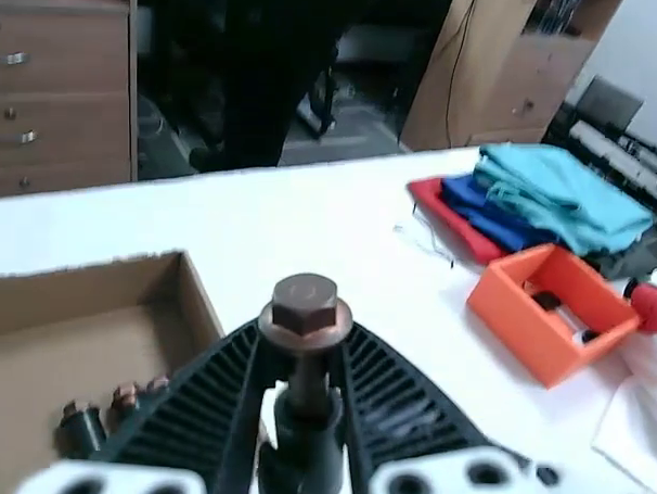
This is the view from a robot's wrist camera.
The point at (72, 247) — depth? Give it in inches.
16.7
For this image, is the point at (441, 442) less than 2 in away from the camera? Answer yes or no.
no
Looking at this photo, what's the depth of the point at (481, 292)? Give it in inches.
17.9
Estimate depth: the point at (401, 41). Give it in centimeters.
313.5
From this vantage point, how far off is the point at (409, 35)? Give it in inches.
122.9
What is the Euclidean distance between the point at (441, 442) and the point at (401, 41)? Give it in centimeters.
336.8
